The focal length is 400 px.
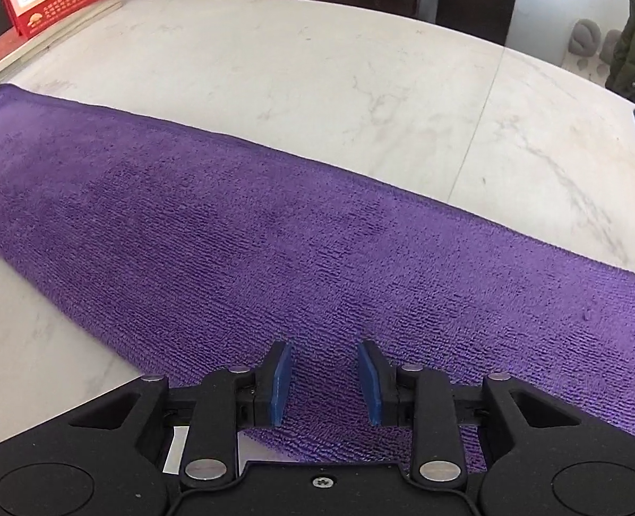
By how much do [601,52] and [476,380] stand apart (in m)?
1.85

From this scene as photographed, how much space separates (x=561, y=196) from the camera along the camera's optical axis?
222 millimetres

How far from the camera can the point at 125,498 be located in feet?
0.15

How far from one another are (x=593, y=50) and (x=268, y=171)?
180.8 cm

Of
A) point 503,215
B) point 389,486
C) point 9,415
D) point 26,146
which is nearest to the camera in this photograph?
point 389,486

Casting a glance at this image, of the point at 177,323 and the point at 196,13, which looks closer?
the point at 177,323

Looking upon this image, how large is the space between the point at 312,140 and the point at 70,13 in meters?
0.49

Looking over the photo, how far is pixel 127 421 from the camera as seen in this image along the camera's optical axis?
6.6 cm

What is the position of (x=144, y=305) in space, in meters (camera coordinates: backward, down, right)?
(-0.170, 0.022, -0.080)

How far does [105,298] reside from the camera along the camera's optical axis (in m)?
0.18

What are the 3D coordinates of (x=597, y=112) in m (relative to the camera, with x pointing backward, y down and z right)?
(-0.285, -0.138, 0.262)

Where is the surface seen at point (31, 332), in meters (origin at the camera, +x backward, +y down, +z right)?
(-0.176, 0.041, -0.160)

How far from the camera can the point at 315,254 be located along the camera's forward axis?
0.17 metres

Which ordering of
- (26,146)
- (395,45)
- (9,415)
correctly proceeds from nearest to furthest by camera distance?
1. (9,415)
2. (26,146)
3. (395,45)

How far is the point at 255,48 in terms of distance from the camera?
1.111 feet

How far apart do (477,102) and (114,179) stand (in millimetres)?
268

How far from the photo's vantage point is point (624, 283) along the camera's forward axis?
15.7 cm

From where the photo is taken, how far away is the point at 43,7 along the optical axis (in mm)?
378

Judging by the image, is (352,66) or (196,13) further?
(196,13)

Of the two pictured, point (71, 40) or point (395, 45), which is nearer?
point (395, 45)

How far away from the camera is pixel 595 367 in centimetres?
13.4

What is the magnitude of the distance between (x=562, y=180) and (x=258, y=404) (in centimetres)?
24.7

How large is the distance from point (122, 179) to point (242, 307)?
0.12 metres
